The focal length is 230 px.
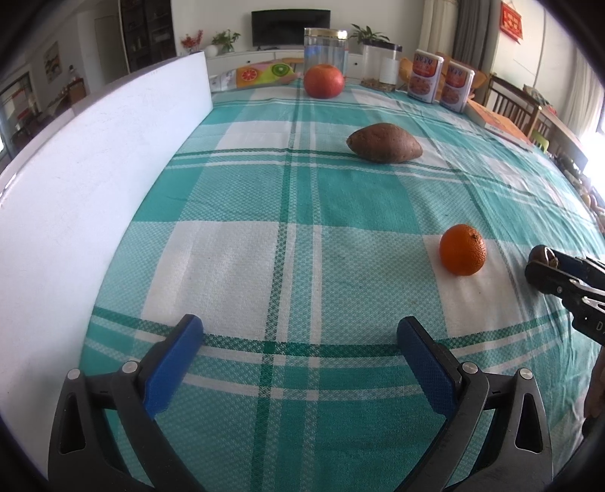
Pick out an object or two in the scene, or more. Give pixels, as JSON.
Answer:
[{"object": "white board", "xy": [95, 182]}]

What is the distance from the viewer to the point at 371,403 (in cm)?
8.9

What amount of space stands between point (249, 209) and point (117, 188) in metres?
0.108

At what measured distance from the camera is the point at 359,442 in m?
0.077

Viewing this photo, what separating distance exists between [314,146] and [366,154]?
0.178 feet

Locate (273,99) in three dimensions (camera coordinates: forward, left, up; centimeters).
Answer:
(31.1, 4.2, 23.7)

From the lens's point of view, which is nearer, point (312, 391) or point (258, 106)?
point (312, 391)

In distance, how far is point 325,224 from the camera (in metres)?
0.152

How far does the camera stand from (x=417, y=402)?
0.284ft

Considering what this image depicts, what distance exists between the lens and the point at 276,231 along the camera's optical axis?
0.149 m

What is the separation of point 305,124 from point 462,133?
0.284 metres

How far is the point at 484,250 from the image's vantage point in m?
0.115

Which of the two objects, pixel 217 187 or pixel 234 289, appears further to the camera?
pixel 217 187

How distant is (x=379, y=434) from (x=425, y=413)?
1.04 inches

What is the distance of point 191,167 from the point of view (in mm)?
196

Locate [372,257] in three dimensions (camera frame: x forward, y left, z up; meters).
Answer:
(0.138, -0.045, -0.004)

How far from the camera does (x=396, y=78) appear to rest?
36.6 centimetres

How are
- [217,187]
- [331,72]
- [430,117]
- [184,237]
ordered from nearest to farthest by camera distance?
[184,237] → [217,187] → [331,72] → [430,117]
